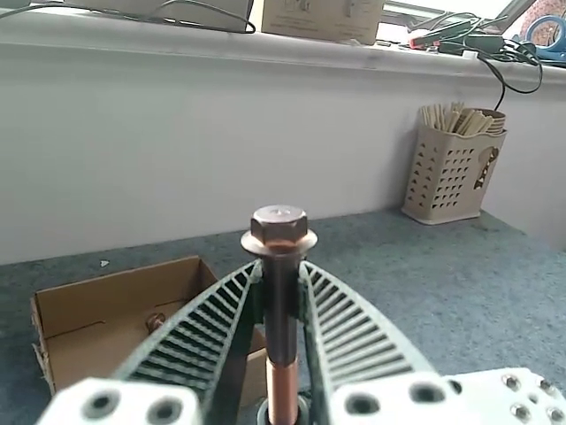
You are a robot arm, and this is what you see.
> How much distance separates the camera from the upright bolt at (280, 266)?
11.2 cm
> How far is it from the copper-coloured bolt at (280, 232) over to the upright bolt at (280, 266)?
1.0 cm
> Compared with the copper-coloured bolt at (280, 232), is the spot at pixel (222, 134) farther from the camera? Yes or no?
yes
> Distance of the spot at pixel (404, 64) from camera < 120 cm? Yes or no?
yes
